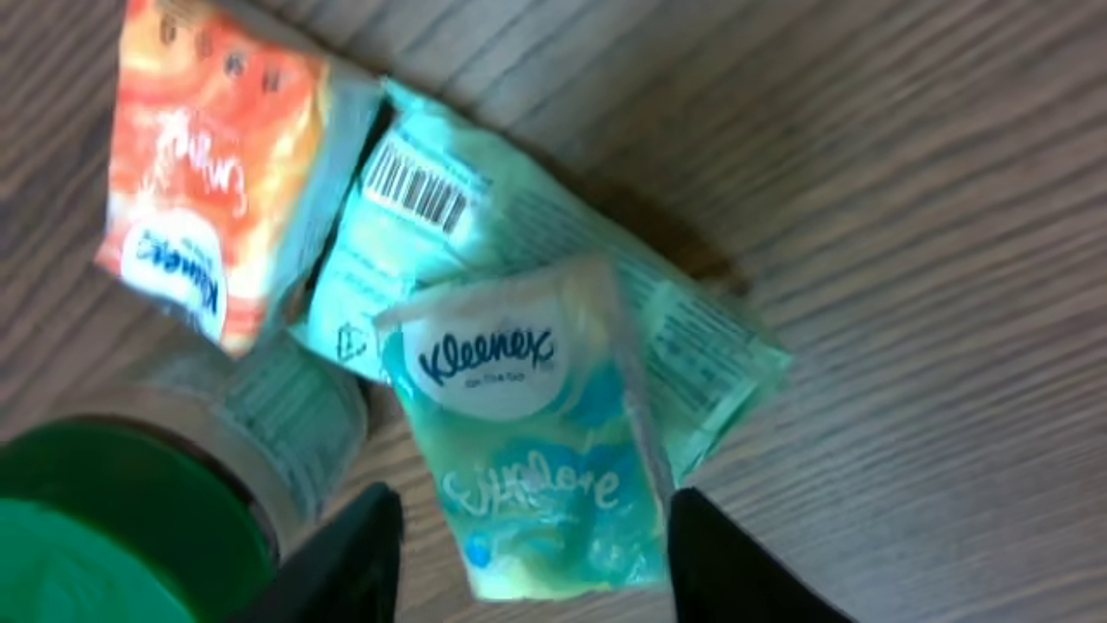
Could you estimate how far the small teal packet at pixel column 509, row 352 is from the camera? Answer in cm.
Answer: Around 11.3 cm.
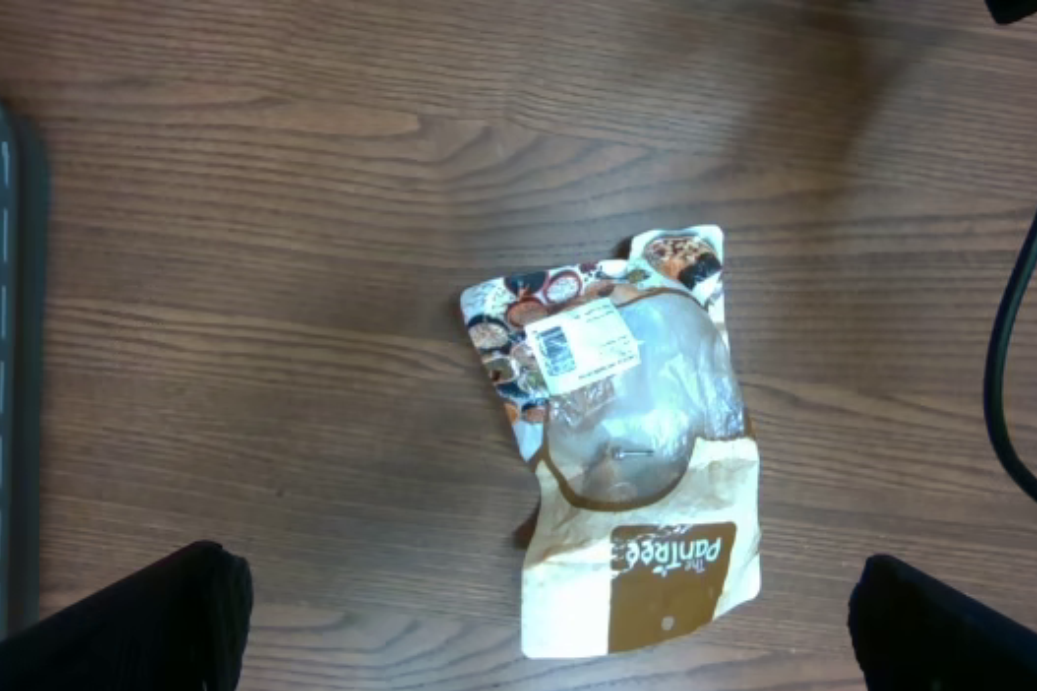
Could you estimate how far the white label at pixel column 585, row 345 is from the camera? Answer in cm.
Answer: Around 31.7 cm.
